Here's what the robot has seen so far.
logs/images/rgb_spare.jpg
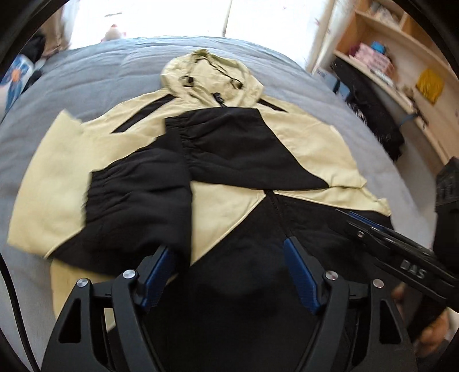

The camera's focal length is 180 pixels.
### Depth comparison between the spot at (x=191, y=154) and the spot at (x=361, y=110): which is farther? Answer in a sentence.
Looking at the spot at (x=191, y=154) and the spot at (x=361, y=110), the one further back is the spot at (x=361, y=110).

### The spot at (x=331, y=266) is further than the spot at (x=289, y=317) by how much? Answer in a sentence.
Along the optical axis, the spot at (x=331, y=266) lies beyond the spot at (x=289, y=317) by 3.9 cm.

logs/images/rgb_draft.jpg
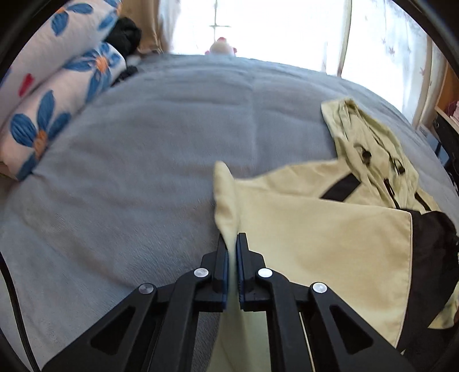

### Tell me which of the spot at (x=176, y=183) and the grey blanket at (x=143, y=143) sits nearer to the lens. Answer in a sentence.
Comparing how far the spot at (x=176, y=183) and the grey blanket at (x=143, y=143) are from the camera, the nearer is the spot at (x=176, y=183).

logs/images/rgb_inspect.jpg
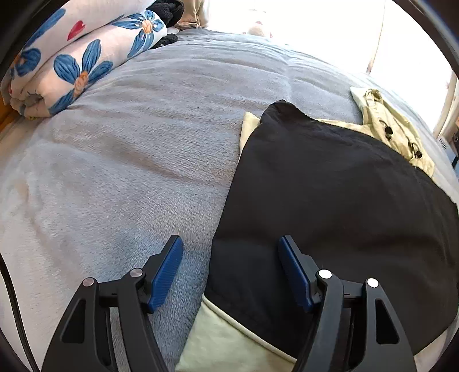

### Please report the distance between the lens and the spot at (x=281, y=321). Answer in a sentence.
The z-distance from the camera to the spot at (x=281, y=321) is 8.0 cm.

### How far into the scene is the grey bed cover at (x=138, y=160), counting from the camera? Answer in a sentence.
The distance from the camera to the grey bed cover at (x=138, y=160) comes out to 15.4 cm.

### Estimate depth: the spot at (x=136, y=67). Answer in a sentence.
From the lens, the spot at (x=136, y=67) is about 32.7 cm away.

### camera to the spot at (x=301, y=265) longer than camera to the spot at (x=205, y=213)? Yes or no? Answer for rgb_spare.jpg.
no

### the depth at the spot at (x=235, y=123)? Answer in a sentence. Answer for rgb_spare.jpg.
Looking through the camera, the spot at (x=235, y=123) is about 28.7 cm away.

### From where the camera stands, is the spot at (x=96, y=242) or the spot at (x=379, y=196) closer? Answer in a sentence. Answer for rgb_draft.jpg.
The spot at (x=96, y=242) and the spot at (x=379, y=196) differ in depth, and the closer of them is the spot at (x=96, y=242).

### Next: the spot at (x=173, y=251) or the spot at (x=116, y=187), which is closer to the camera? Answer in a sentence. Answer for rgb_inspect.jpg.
Out of the spot at (x=173, y=251) and the spot at (x=116, y=187), closest to the camera is the spot at (x=173, y=251).

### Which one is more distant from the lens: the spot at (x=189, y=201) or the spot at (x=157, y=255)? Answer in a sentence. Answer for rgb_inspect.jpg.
Between the spot at (x=189, y=201) and the spot at (x=157, y=255), the object deeper in the scene is the spot at (x=189, y=201).

